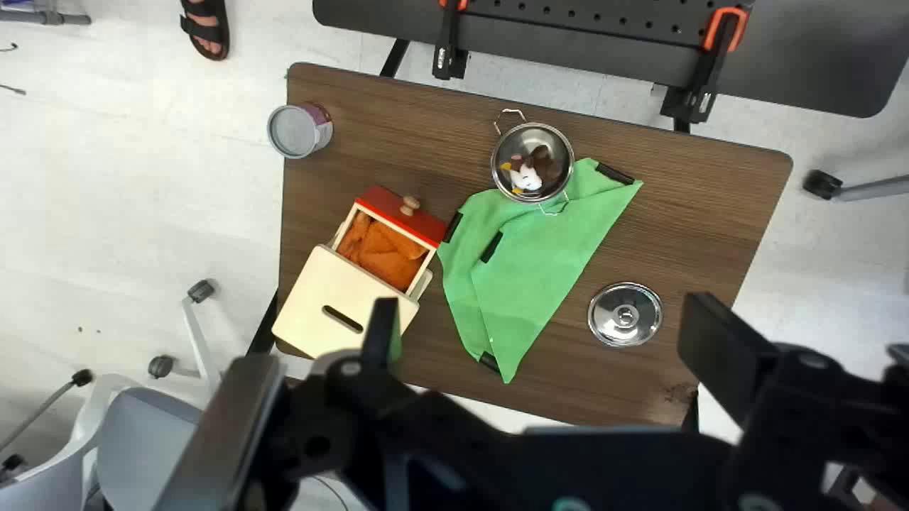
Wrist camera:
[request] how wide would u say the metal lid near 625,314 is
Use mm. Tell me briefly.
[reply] To grasp the metal lid near 625,314, the gripper must open about 98 millimeters.
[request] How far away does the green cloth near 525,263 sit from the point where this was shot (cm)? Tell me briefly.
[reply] The green cloth near 525,263 is at a depth of 70.2 centimeters.
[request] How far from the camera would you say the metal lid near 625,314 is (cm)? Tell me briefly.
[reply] The metal lid near 625,314 sits 70.5 centimeters from the camera.
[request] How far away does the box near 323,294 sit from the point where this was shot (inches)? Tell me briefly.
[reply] The range from the camera to the box near 323,294 is 26.2 inches.
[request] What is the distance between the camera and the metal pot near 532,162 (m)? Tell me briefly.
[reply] In this image, the depth of the metal pot near 532,162 is roughly 0.622 meters.
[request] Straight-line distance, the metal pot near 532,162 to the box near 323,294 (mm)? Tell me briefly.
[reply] The estimated distance from the box near 323,294 to the metal pot near 532,162 is 310 millimeters.
